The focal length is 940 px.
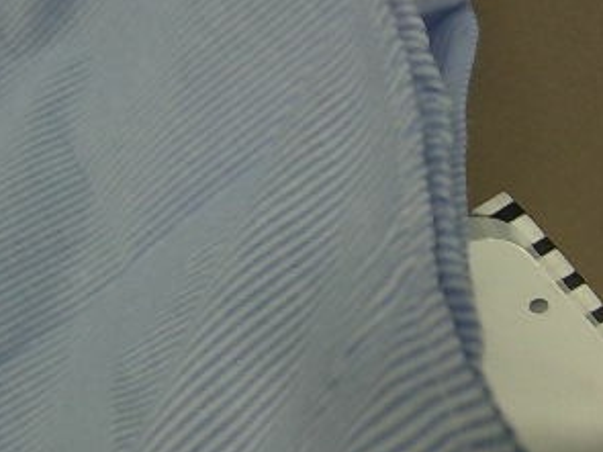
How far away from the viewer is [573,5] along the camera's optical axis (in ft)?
1.032

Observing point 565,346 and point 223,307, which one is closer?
point 223,307

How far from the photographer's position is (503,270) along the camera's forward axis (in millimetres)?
354

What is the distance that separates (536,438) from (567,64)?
155 mm

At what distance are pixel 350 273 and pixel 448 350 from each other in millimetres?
28

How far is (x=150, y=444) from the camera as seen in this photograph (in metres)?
0.190

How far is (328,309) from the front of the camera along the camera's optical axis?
18.6 cm

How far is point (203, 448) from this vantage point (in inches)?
7.31

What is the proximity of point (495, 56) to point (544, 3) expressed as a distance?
0.91 inches

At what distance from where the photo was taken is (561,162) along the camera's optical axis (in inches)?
13.61

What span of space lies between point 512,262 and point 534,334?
0.033 meters

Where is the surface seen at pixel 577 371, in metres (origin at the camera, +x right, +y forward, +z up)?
(0.103, 0.378, -0.054)

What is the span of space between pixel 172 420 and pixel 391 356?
0.049 meters

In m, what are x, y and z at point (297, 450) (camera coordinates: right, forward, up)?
(-0.001, 0.171, -0.039)

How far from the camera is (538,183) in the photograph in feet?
1.149

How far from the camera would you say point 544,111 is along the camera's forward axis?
0.335 meters

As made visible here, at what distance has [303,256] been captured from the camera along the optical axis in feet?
0.642

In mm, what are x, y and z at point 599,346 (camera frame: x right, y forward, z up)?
(110, 373, -44)

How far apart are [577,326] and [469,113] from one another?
0.093m
